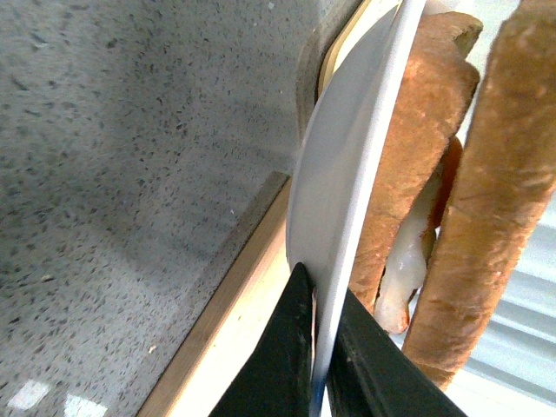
The point at (266, 97) or the point at (44, 321): which one is nearer the camera? Use a full sentence. -> In this photo, of the point at (266, 97) and the point at (44, 321), the one closer to the camera is the point at (44, 321).
Next: the point at (104, 23) or the point at (201, 18), which is closer to the camera? Use a full sentence. -> Of the point at (104, 23) and the point at (201, 18), nearest the camera position is the point at (104, 23).
Of the point at (122, 139) and the point at (266, 103), which has the smaller depth? Use a full sentence. -> When the point at (122, 139) and the point at (266, 103) are compared by distance to the camera, the closer is the point at (122, 139).
Distance from the point at (44, 321) to the point at (266, 97) (centimeters)? Use a full sentence. -> distance from the point at (266, 97) to the point at (44, 321) is roughly 15.6 centimetres
